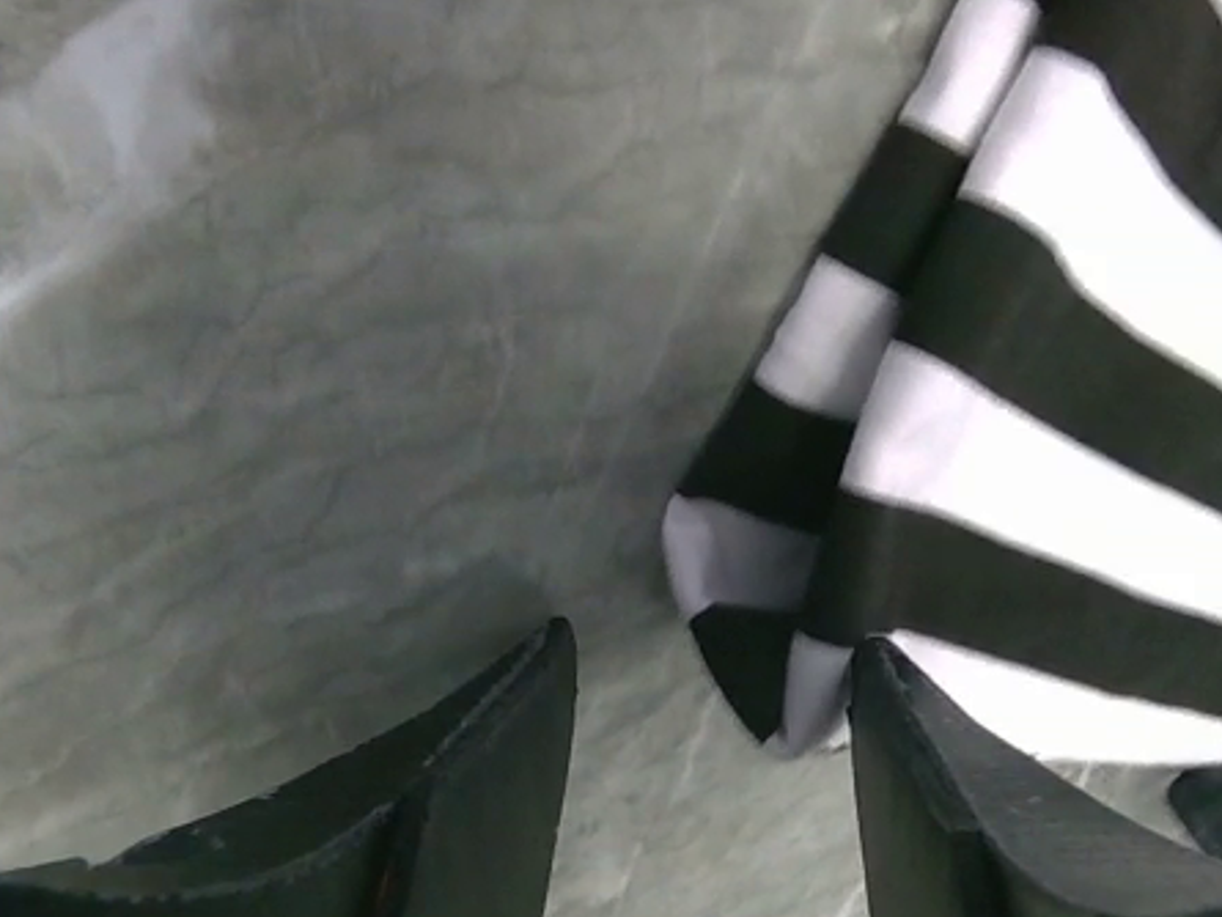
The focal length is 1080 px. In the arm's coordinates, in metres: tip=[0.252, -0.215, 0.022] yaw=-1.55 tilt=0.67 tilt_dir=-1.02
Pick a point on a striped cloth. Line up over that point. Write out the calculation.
Striped cloth: pixel (1160, 319)
Spot straight below the gripper: (708, 653)
Offset right in the image: about 0.080 m
Offset up in the image: about 0.033 m
Image right, in the arm's axes = (cos(yaw), sin(yaw)) = (cos(-1.55), sin(-1.55)) = (0.021, -1.000)
Image up, in the arm's axes = (-sin(yaw), cos(yaw)) = (1.000, 0.021)
Move = offset right * image right + offset up * image up = 0.080 * (0.021, -1.000) + 0.033 * (1.000, 0.021) = (0.035, -0.079) m
New position = tip + move = (0.252, -0.215) + (0.035, -0.079) = (0.287, -0.294) m
Length of the move = sqrt(0.035^2 + (-0.079)^2) = 0.086 m
Lined up already (within 0.02 m)? 0.086 >= 0.02, so no
